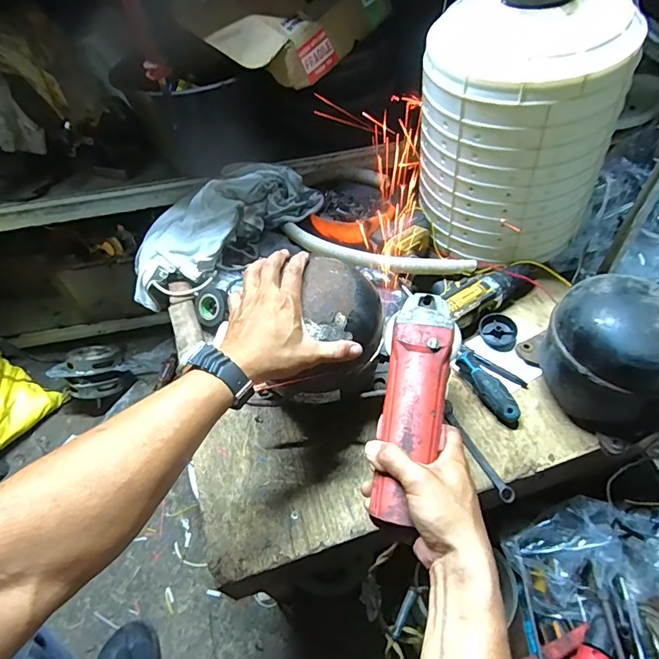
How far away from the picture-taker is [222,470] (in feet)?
1.978

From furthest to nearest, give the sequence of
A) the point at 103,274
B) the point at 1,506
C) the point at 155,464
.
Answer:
the point at 103,274 > the point at 155,464 > the point at 1,506

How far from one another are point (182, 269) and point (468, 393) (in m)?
0.496

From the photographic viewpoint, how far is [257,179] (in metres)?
0.795

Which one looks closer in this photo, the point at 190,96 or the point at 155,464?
the point at 155,464

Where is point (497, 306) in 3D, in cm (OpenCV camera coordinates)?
(26.2, -3.6, 70.9)

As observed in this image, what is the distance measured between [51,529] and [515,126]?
2.094 feet

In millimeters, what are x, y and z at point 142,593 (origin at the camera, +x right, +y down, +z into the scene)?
(-335, 472, 813)

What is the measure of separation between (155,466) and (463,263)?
1.780 feet

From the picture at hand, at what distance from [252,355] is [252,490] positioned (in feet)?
0.767

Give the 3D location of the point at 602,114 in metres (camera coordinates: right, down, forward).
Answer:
(0.355, -0.279, 0.589)

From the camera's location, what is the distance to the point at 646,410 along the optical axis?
523 mm

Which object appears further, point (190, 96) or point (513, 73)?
point (190, 96)

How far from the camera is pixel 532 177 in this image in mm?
634

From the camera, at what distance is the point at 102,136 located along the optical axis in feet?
2.929

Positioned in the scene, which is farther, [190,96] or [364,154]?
[364,154]

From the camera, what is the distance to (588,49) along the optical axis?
53.1 centimetres

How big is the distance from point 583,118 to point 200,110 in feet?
1.851

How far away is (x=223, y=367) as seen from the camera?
424mm

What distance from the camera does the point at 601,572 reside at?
2.026 feet

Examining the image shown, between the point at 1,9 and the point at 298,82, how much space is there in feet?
1.716

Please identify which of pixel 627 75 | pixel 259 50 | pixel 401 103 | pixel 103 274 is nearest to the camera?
pixel 627 75

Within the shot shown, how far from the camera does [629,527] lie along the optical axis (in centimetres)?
62.0
